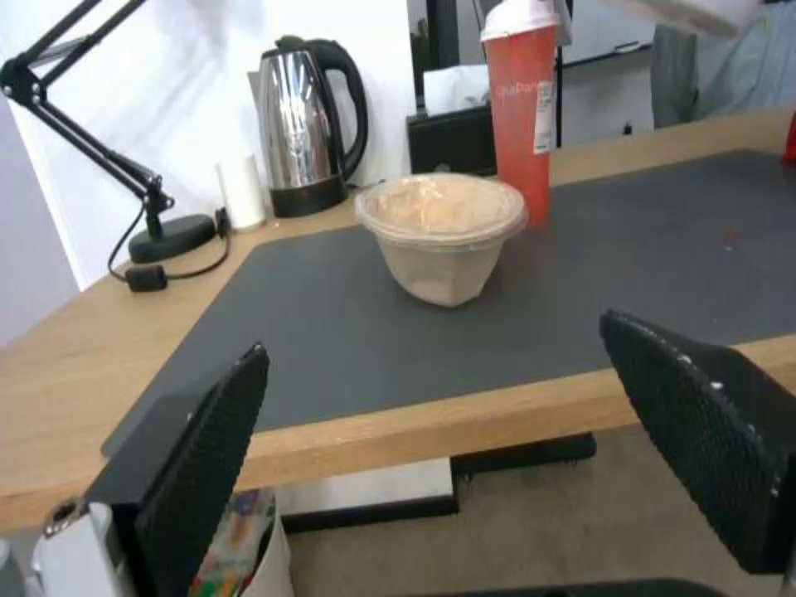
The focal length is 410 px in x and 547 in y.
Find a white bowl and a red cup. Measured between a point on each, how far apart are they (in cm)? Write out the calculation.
White bowl: at (432, 255), depth ~ 33.4 cm
Red cup: at (521, 56), depth ~ 43.5 cm
Difference in the image plane ~ 20.0 cm
Depth difference = 43.5 - 33.4 = 10.1 cm
Straight-line distance = sqrt(difference in the image plane**2 + depth difference**2) = sqrt(20.0**2 + 10.1**2) = 22.4 cm
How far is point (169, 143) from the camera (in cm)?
87.6
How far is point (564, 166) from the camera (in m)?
0.749
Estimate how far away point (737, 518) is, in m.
0.078
